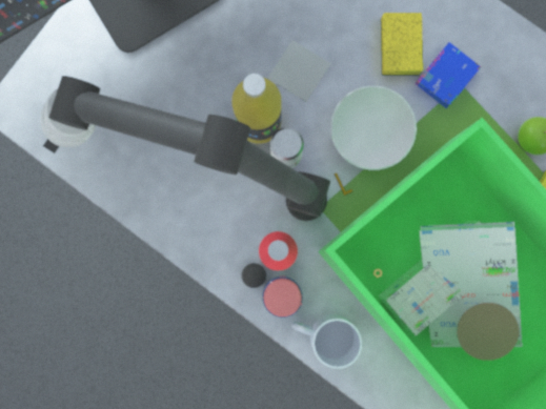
From where the picture was taken, the book at pixel (x=472, y=271) is about 1.27 metres away.
The real-world distance between the point at (x=493, y=391) and the box at pixel (x=447, y=75) is approximately 0.54 metres.
Measured in 3D, the distance from the sponge at pixel (x=401, y=44) to the book at pixel (x=472, y=271) is 0.40 metres.
The distance between the camera and the sponge at pixel (x=401, y=44) comes out to 1.36 metres.
From the viewpoint of this photo, the coaster at pixel (x=487, y=331) is 1.28 metres away.
Between the point at (x=269, y=344) and the point at (x=371, y=127), the one lying at greater depth is the point at (x=269, y=344).
From the lens, the box at pixel (x=447, y=75) is about 1.36 metres away.
As the crow flies, the point at (x=159, y=185) to the coaster at pixel (x=487, y=331) is 0.60 metres.
